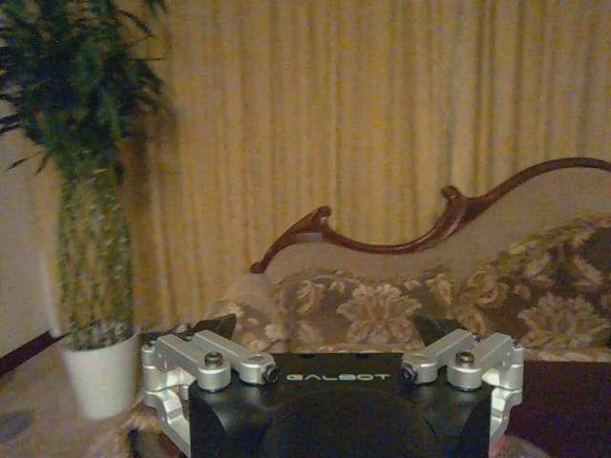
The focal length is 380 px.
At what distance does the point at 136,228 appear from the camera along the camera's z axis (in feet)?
7.449

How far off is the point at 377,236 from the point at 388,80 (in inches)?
34.45

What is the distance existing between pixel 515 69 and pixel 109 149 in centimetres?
207.3

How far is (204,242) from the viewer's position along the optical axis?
90.25 inches

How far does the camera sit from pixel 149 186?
2230 mm

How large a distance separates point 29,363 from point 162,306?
0.794 m

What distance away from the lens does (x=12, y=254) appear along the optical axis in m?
2.147

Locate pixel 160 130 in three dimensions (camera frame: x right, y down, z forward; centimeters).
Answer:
(-84.7, -59.8, 217.5)

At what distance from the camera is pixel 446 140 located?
2.081m

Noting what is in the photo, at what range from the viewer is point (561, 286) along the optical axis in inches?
53.11

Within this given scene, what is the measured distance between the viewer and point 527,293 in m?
1.360

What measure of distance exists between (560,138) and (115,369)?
256.0 centimetres

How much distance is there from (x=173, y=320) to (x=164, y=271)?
31.9cm

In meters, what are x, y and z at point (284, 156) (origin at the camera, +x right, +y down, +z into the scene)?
(-0.125, -0.445, 2.167)

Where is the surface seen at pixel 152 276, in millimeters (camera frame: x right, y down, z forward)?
(-960, 269, 2330)

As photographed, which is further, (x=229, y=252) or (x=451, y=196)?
(x=229, y=252)

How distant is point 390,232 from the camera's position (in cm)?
222.7

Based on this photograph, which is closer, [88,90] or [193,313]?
[88,90]

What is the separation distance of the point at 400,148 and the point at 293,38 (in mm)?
841

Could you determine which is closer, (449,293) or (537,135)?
(449,293)

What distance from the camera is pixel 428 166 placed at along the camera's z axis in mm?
2099
